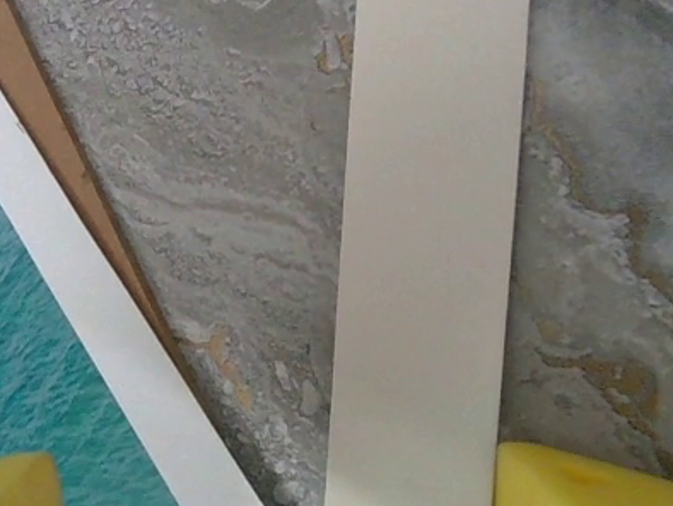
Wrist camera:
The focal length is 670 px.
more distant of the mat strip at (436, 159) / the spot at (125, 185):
The spot at (125, 185)
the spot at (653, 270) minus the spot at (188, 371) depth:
-27 mm
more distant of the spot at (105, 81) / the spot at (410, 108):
The spot at (105, 81)
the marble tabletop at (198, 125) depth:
115 mm
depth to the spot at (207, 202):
115 mm
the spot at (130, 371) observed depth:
121 mm
